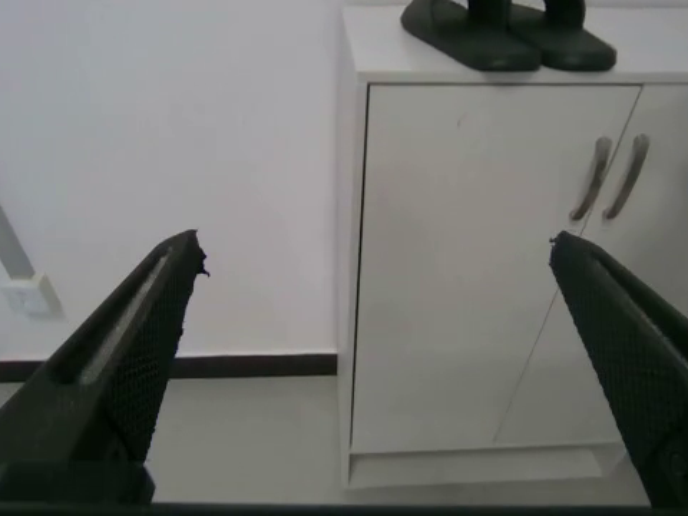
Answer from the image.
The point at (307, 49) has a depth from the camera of 0.559 meters.
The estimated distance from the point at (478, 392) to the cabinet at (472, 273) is 0.219 meters.
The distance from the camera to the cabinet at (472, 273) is 0.468 meters.
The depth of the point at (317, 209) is 0.687 meters.
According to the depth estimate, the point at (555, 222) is 0.439 meters from the camera.
